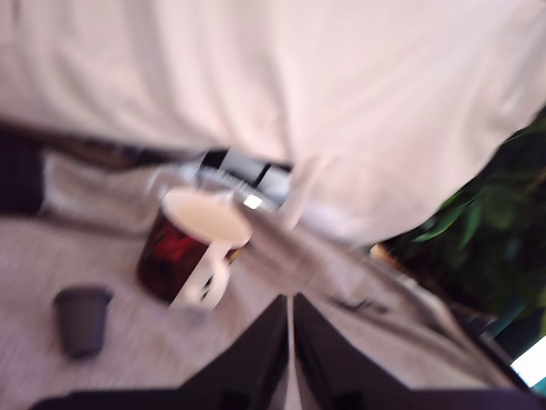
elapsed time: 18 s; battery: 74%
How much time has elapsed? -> 18 s
Is the separation between the cup at [187, 248] and the camera under 700 mm? True or false? -> True
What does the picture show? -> A blurry, tilted view of a red and dark mug with a white handle and a small dark grey cup-shaped object on greyish cloth, with pale fabric behind and green leaves at the right.
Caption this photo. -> A mug and a small dark cup rest on a cloth in front of a gripper.
Measure the surface at [185, 294] to the cup at [187, 248], straight line. No need to be exact. -> 39 mm
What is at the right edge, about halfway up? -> It is a plant with green leaves.
